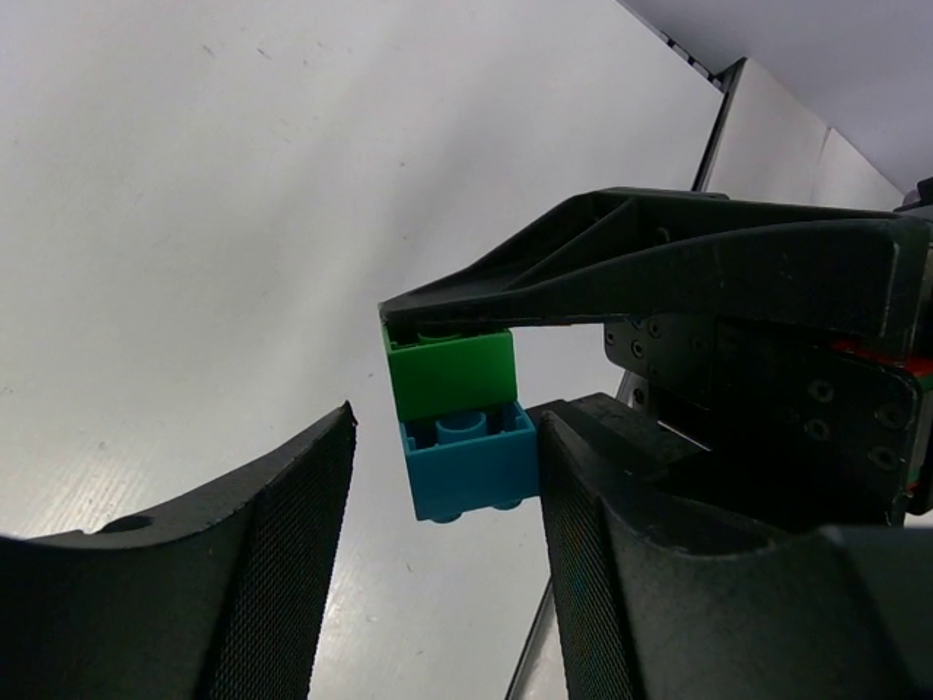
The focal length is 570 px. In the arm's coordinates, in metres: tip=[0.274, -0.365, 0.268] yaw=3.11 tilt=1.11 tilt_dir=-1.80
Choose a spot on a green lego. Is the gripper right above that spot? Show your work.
Green lego: pixel (452, 375)
Going straight down, the gripper lands at: (441, 421)
Offset right in the picture ≈ 0.000 m
Offset up in the picture ≈ 0.011 m
Picture right, in the arm's axes = (cos(yaw), sin(yaw)) = (cos(3.11), sin(3.11)) = (-1.000, 0.032)
Picture up, in the arm's axes = (-sin(yaw), cos(yaw)) = (-0.032, -1.000)
Move = offset right × picture right + offset up × picture up = 0.000 × (-1.000, 0.032) + 0.011 × (-0.032, -1.000) = (0.000, -0.011) m
Goal = tip + move = (0.274, -0.365) + (0.000, -0.011) = (0.274, -0.376) m
Distance to move = √(0.000² + (-0.011)²) = 0.011 m
Lined up (within 0.02 m)? 0.011 < 0.02, so yes
